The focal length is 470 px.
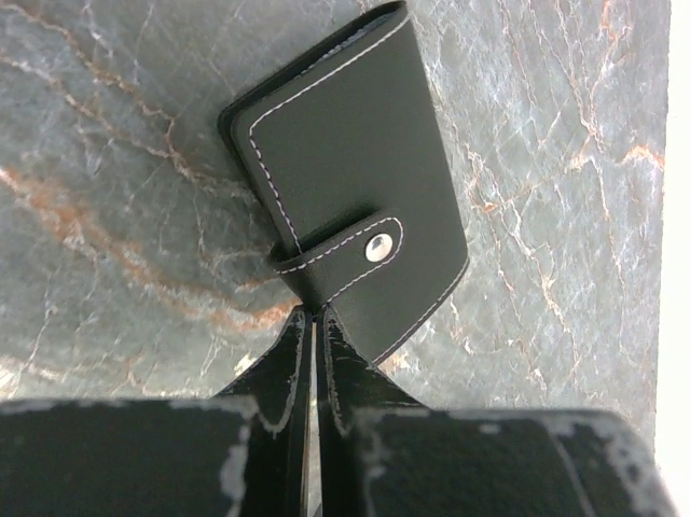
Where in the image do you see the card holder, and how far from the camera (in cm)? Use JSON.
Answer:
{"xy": [347, 162], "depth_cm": 13.9}

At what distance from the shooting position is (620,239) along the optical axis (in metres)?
0.341

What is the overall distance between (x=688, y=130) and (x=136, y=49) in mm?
365

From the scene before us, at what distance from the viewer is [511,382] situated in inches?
11.65

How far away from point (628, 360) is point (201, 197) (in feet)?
1.431

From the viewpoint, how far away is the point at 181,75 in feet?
0.394

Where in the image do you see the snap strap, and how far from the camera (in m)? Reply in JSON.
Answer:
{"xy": [343, 249], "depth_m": 0.144}

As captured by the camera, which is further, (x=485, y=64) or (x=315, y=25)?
(x=485, y=64)

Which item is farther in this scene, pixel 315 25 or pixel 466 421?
pixel 315 25

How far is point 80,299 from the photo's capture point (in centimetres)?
11.9

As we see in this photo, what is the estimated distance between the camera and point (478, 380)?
267mm

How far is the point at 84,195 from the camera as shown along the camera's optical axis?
0.372 feet

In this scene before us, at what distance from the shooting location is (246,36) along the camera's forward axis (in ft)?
0.421

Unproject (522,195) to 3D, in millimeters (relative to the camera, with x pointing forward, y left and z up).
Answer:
(242, -90, 32)

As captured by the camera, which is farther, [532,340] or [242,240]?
[532,340]

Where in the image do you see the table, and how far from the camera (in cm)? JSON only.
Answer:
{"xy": [18, 215], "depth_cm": 10.5}

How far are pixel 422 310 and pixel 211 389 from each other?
82mm

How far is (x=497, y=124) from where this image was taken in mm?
212

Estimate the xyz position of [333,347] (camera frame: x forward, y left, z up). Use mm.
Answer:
(107, 3, -20)

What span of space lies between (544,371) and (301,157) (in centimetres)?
26.5
